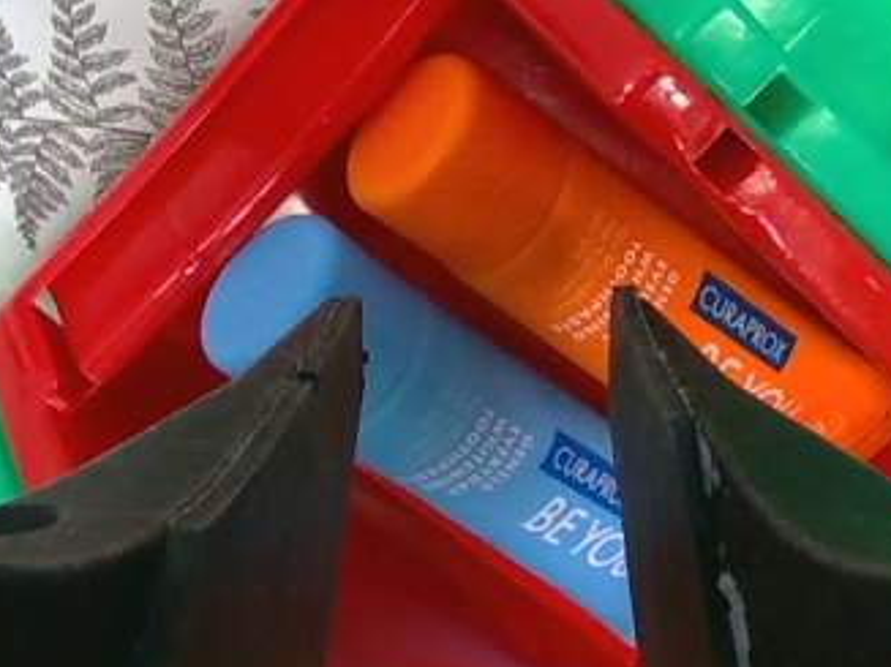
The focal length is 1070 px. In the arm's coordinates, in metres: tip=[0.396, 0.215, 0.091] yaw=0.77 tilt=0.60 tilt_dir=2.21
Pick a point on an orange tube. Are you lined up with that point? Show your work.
Orange tube: pixel (459, 164)
Spot straight below the gripper: (474, 270)
Gap right in the image ≈ -0.002 m
Gap up in the image ≈ 0.018 m
Image right, in the arm's axes = (cos(yaw), sin(yaw)) = (cos(0.77), sin(0.77)) = (0.718, 0.696)
Image up, in the arm's axes = (-sin(yaw), cos(yaw)) = (-0.696, 0.718)
Move = gap right × image right + gap up × image up = -0.002 × (0.718, 0.696) + 0.018 × (-0.696, 0.718) = (-0.014, 0.012) m
Target = tip + move = (0.396, 0.215) + (-0.014, 0.012) = (0.382, 0.227) m
Distance to move = √((-0.014)² + 0.012²) = 0.018 m
Lined up (within 0.02 m)? 0.018 < 0.02, so yes
